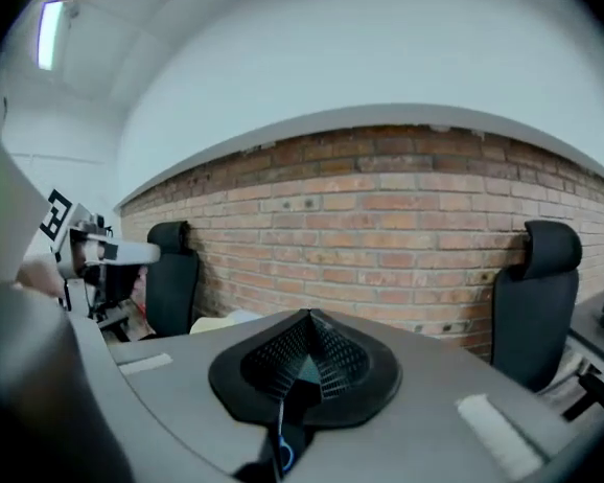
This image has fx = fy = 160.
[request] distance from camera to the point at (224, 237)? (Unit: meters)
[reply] Estimated at 0.672 m.
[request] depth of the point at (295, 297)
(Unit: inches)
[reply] That's 22.3 in.
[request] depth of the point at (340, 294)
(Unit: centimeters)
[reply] Somewhere near 50.3 cm.
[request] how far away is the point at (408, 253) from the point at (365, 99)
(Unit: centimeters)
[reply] Roughly 43.4 cm in a straight line.
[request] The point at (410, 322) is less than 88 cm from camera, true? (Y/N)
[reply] Y.
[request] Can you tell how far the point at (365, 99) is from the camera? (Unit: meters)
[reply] Roughly 0.283 m from the viewpoint.
